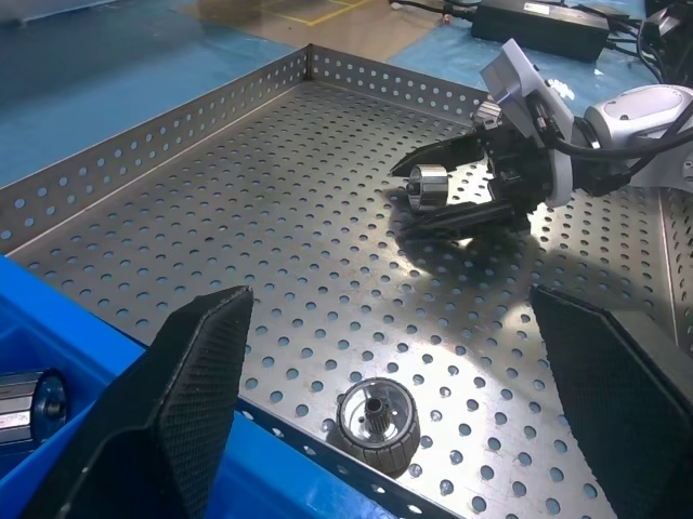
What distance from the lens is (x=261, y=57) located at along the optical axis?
0.56 metres

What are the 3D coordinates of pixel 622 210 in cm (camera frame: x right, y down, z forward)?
(23.7, -4.6, 36.1)

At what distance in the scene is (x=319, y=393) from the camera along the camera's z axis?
216 mm

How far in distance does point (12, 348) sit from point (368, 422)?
16.4 cm

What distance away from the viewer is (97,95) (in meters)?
0.44

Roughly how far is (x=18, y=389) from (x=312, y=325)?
0.14 metres

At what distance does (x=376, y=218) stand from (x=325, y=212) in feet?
0.13

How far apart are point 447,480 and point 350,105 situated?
39.6cm

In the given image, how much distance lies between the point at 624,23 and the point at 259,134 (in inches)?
31.20

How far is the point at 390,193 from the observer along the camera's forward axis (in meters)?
0.35

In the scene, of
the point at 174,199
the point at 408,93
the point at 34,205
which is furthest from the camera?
the point at 408,93

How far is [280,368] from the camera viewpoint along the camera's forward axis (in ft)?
0.74

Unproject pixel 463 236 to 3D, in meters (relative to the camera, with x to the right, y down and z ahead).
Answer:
(0.086, -0.020, 0.311)

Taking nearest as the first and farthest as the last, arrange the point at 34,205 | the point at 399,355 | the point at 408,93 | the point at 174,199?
1. the point at 399,355
2. the point at 34,205
3. the point at 174,199
4. the point at 408,93

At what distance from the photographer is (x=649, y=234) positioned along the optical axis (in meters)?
0.34

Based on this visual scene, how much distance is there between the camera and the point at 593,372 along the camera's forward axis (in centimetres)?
7.8

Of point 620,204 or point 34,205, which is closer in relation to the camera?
point 34,205

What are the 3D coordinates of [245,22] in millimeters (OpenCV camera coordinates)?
(-159, -382, 663)

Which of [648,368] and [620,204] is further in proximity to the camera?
[620,204]

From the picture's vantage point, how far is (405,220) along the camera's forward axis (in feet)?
1.08

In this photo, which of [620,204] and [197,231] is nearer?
[197,231]

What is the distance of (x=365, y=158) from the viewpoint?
39.4cm

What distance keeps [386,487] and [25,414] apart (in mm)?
141
